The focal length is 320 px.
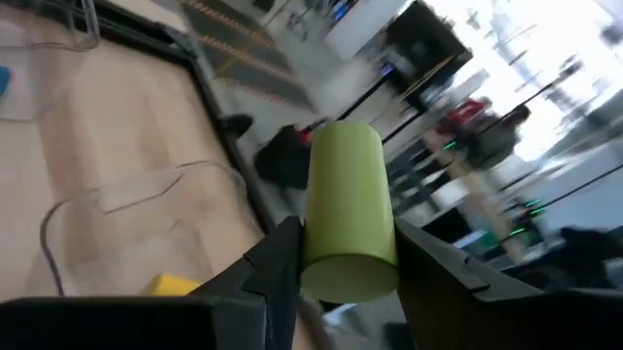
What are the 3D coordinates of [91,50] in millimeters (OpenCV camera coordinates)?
(-311, -175, 426)

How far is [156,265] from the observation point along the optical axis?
310 millimetres

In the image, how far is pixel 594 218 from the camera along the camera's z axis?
9.627 ft

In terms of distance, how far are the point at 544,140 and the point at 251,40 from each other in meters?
3.31

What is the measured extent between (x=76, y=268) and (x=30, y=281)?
30mm

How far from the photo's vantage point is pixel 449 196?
3042 mm

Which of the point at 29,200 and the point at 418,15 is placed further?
the point at 418,15

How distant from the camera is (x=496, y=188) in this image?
329.3cm

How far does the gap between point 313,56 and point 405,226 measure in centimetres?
465.6

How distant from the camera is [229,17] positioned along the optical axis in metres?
3.44

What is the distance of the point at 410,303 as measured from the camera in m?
0.09

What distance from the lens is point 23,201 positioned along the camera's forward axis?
0.26 metres

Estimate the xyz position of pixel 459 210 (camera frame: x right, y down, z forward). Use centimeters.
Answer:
(102.6, 24.2, 225.3)

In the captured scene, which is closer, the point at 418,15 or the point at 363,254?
the point at 363,254

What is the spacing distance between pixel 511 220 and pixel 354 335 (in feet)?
10.12

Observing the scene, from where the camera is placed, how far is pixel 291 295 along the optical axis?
8.2 cm

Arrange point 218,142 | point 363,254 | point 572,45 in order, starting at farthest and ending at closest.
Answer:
1. point 572,45
2. point 218,142
3. point 363,254
